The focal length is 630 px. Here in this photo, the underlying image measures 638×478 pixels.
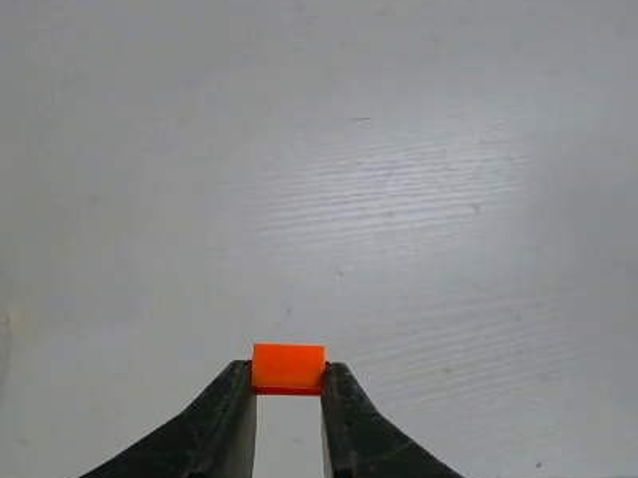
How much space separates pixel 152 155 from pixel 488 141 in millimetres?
189

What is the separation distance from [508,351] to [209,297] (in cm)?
16.7

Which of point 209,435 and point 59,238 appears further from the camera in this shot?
point 59,238

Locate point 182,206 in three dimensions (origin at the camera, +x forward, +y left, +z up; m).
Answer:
(0.331, 0.072, 0.017)

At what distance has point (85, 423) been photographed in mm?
301

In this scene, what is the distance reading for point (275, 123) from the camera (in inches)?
13.73

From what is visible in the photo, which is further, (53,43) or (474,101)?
(474,101)

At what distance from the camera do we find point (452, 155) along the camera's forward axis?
0.362 meters

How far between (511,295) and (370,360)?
9.0cm

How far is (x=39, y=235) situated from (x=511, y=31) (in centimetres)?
29.1

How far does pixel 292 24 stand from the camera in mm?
362

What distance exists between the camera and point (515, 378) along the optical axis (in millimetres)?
342

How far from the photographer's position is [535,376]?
0.344 meters

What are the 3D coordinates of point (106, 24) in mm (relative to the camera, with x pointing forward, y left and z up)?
(344, 114, 114)

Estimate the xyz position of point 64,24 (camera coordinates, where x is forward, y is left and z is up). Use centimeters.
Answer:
(34.1, 13.5, 11.3)

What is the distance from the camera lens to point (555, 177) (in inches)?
14.59

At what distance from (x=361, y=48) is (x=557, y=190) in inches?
5.50

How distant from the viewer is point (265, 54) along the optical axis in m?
0.356

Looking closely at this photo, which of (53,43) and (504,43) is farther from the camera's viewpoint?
(504,43)

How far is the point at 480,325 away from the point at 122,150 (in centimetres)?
21.6

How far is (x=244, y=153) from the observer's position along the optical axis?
343mm

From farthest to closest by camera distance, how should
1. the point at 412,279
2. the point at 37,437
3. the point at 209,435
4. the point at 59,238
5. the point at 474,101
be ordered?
the point at 474,101, the point at 412,279, the point at 59,238, the point at 37,437, the point at 209,435

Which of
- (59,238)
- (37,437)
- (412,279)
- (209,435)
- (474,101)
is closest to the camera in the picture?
(209,435)
